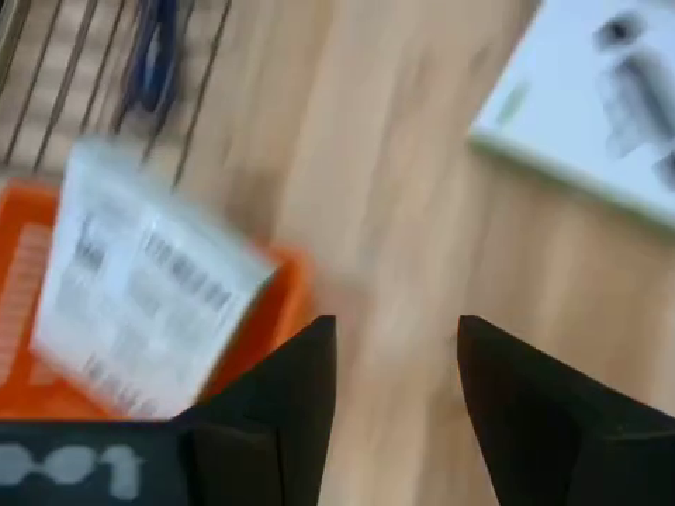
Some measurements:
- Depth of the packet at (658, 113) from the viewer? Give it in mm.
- It's 167 millimetres away.
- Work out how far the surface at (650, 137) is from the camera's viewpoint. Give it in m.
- Around 0.167 metres.
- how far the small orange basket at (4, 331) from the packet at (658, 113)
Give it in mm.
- I get 293 millimetres.
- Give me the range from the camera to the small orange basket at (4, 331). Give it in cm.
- Roughly 21.4 centimetres.
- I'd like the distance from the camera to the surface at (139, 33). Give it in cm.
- 25.2 centimetres from the camera.
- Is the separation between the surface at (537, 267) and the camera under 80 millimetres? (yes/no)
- no
